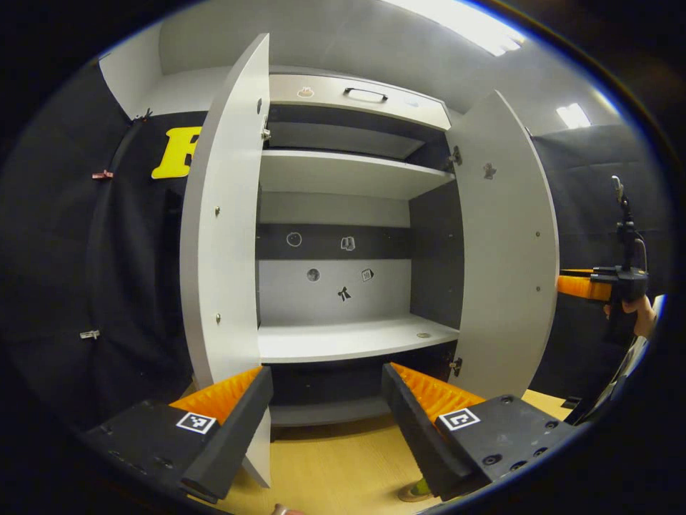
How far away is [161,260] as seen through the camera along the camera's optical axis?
661 millimetres

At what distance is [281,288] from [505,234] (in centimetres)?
60.5

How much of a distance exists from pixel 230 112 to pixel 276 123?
1.415ft

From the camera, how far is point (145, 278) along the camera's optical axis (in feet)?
2.085

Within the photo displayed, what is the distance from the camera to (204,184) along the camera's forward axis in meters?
0.132

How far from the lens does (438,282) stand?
610mm

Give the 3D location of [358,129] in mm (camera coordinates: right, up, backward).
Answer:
(51, 407, -552)

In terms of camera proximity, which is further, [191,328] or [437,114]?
[437,114]

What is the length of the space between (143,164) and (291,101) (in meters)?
0.766

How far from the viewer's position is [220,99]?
0.131 meters

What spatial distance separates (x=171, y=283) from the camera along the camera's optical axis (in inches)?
26.43

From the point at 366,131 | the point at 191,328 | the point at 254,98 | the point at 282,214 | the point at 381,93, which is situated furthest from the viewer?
the point at 282,214

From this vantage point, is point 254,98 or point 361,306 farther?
point 361,306

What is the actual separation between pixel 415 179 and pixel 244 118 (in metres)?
0.478

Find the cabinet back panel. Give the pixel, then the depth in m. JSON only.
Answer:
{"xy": [332, 275], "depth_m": 0.697}

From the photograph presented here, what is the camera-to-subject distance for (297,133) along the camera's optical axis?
56.1cm

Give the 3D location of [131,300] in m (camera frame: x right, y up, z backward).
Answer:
(-0.848, -0.197, -0.608)

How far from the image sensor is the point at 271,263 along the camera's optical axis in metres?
0.651

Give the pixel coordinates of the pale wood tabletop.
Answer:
(332, 466)
